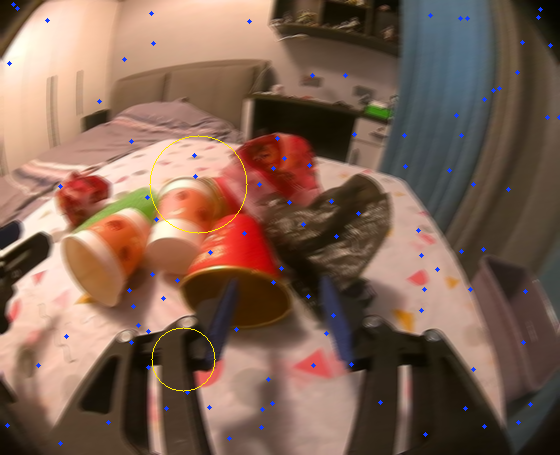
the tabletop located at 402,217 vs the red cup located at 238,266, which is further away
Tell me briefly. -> The tabletop is further away.
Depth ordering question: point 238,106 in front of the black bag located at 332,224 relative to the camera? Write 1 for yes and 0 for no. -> 0
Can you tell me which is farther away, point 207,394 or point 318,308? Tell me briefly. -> The farther one is point 318,308.
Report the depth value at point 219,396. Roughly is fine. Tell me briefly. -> The depth is 110 mm.
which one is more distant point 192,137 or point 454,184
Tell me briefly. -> Point 192,137 is the more distant one.
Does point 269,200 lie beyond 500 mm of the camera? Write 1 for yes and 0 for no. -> 0
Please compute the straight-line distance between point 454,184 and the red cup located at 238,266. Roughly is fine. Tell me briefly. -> About 601 mm apart.
